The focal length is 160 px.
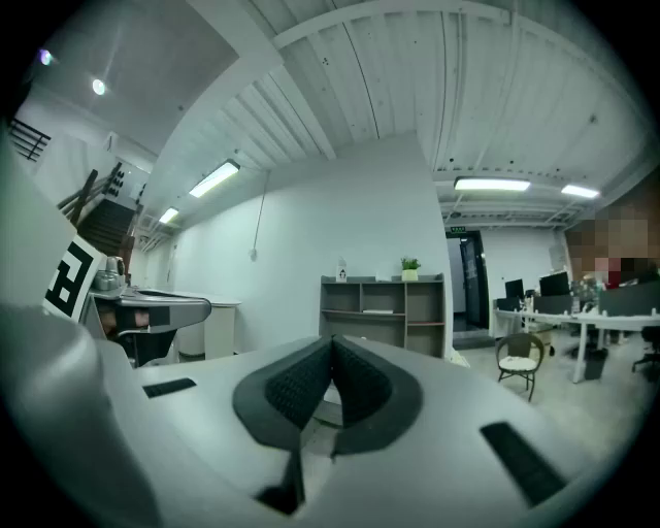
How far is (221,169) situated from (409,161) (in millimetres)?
2061

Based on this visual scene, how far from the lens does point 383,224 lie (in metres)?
1.215

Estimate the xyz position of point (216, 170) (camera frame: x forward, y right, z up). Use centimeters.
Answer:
(144.0, -138.5, 106.7)

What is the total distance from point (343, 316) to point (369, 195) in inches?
41.60

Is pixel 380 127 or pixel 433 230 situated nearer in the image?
pixel 433 230

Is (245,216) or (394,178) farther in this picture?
(245,216)

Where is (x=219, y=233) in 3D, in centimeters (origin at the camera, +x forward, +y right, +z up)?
(212.0, -178.9, 42.2)

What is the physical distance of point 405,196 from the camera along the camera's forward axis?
1191 millimetres

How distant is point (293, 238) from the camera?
1519mm

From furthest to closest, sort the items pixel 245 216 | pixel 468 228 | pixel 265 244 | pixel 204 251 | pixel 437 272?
1. pixel 468 228
2. pixel 204 251
3. pixel 245 216
4. pixel 265 244
5. pixel 437 272

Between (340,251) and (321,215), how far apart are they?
0.429 metres

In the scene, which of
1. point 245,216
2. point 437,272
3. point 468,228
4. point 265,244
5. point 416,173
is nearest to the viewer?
point 437,272

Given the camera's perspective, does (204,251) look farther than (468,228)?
No

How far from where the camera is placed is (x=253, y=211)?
6.178 ft

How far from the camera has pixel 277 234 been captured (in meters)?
1.611

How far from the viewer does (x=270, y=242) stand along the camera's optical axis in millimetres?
1626

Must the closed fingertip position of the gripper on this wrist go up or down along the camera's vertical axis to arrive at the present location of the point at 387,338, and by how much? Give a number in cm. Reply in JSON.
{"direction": "down", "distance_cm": 51.4}

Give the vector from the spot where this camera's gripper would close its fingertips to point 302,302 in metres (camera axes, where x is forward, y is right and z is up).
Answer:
(1.222, -0.256, -0.321)

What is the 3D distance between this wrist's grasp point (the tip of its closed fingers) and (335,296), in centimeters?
114.7

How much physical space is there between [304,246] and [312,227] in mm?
204

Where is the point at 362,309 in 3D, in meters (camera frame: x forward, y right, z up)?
(1.039, 0.208, -0.345)

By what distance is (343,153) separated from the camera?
1.556m

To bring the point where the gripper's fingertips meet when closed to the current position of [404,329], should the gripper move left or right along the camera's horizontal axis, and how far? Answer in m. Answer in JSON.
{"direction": "right", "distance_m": 0.472}

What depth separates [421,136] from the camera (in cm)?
133.8

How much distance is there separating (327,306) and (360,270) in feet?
1.277

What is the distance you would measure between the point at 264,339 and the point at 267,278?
0.625 meters

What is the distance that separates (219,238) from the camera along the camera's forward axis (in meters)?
2.084
